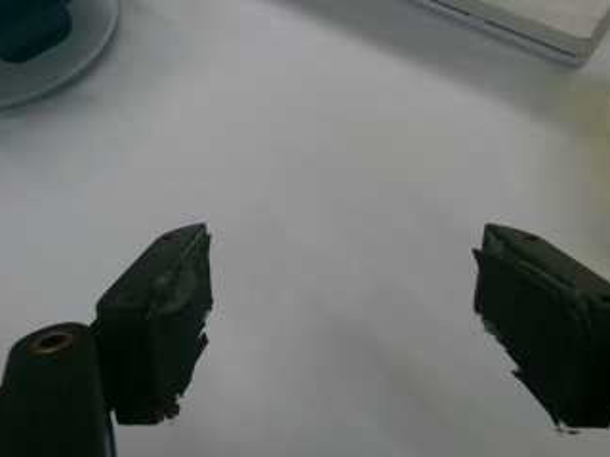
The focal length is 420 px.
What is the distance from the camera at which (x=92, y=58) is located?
0.790 ft

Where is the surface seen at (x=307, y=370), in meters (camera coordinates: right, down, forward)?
(0.001, 0.053, 0.153)

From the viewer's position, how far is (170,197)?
0.19 m

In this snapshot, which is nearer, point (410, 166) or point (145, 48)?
point (410, 166)

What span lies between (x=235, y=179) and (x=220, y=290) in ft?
0.18

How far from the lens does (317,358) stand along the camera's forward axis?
0.506ft

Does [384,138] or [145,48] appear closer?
[384,138]

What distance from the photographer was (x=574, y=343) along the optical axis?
0.07 m

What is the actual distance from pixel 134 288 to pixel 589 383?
0.256ft

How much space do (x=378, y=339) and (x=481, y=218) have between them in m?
0.07

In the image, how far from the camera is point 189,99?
0.22 m

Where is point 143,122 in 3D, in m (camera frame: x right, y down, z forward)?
(-0.084, -0.055, 0.216)

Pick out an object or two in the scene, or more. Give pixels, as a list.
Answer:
- clear-walled container (10, 48)

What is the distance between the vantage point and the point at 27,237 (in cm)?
18.8

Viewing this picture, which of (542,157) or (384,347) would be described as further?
(542,157)

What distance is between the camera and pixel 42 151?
21.2cm

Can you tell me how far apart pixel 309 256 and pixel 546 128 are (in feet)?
0.42

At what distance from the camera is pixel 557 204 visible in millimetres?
177
